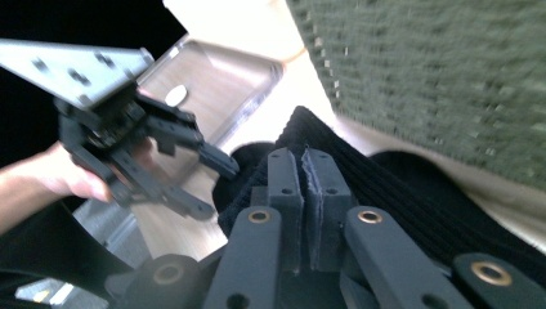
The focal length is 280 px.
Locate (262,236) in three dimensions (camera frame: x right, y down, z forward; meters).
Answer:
(-0.002, 0.019, 0.064)

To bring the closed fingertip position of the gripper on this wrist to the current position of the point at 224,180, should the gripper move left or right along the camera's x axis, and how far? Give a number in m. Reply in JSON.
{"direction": "left", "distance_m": 0.051}

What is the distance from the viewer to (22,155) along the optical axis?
3.564 ft

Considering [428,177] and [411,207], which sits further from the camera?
[428,177]

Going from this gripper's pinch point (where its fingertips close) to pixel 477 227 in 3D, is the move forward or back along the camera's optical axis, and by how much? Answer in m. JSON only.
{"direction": "forward", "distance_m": 0.018}

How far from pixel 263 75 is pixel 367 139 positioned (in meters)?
0.167

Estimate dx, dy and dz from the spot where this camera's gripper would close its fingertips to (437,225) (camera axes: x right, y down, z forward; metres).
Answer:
(0.062, 0.025, 0.008)

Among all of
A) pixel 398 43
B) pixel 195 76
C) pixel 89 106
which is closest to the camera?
pixel 398 43

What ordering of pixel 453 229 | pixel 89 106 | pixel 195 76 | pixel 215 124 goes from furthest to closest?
pixel 195 76 > pixel 215 124 > pixel 89 106 > pixel 453 229

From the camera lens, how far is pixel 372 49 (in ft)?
0.513

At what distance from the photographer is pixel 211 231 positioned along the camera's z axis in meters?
0.234

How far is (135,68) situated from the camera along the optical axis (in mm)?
186

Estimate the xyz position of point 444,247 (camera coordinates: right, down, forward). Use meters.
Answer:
(0.068, 0.037, 0.110)

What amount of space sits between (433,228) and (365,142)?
10.5 centimetres

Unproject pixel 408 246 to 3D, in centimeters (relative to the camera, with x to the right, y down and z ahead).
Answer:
(3.0, 2.0, 6.1)

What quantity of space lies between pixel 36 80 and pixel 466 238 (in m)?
0.234

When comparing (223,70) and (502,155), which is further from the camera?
(223,70)

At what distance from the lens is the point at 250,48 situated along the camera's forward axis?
359 mm

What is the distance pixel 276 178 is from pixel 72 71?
15.9cm

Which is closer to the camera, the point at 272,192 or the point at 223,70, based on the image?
the point at 272,192

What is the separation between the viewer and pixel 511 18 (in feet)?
0.318

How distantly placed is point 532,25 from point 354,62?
9.0cm

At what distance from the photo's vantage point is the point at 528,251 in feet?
0.355

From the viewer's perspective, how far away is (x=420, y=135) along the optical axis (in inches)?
7.16

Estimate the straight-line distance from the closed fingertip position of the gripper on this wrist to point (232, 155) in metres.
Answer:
0.157

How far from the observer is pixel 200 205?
0.213m

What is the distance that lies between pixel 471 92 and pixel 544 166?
0.050 m
